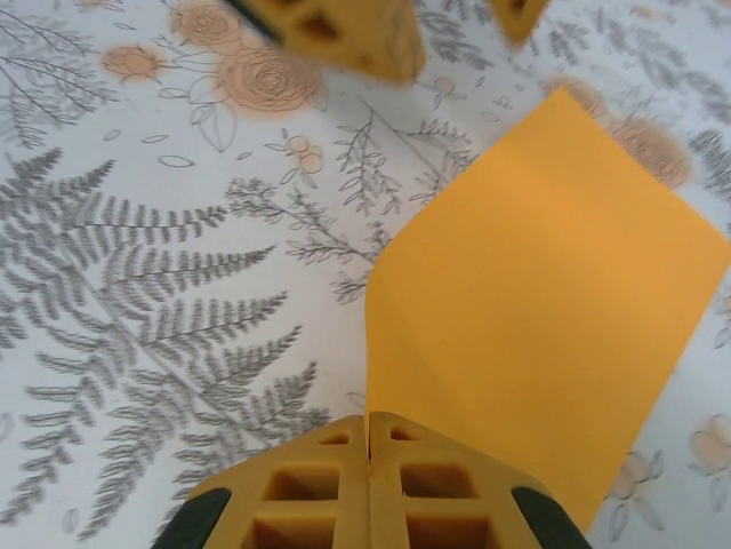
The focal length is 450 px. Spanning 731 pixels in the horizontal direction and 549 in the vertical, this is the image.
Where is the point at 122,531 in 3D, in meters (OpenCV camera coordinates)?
(-0.063, 0.066, 0.115)

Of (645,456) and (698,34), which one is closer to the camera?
(645,456)

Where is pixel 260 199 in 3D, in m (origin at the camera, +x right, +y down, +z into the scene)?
(-0.039, -0.027, 0.164)

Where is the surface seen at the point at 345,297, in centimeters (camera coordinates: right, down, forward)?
(-0.7, 0.8, 15.2)

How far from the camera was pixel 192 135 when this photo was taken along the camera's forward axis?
0.173 metres

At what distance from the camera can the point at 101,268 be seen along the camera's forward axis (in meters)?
0.145

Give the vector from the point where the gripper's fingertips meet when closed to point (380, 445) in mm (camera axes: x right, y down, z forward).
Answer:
(2, -5, -17)

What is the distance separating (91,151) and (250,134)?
0.057 m

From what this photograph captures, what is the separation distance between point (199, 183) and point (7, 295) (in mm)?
69

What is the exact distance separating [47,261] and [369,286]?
10.4cm

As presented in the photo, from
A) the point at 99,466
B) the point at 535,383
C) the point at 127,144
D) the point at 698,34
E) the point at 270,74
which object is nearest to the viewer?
the point at 99,466

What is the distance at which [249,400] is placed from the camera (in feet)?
0.437

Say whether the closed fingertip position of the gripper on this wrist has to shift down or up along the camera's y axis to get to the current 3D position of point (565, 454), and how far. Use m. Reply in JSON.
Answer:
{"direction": "down", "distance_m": 0.021}

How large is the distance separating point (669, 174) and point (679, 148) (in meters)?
0.020

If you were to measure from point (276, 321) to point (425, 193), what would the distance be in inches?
3.02

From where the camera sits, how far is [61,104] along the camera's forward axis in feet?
0.559

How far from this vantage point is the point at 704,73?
0.239 m

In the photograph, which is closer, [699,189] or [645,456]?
[645,456]

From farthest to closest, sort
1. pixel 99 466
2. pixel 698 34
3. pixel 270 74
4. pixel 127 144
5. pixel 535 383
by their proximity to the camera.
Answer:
pixel 698 34 > pixel 270 74 > pixel 127 144 > pixel 535 383 > pixel 99 466

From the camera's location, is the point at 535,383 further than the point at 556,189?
No

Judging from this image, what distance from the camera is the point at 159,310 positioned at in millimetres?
141

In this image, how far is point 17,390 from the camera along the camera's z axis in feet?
0.412

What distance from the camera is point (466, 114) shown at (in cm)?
19.9

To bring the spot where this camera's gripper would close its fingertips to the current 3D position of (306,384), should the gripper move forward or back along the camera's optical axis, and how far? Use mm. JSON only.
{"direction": "forward", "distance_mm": 44}

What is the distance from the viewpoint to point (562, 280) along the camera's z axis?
159 mm

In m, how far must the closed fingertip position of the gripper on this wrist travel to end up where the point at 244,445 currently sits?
0.051

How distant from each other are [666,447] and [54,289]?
202 millimetres
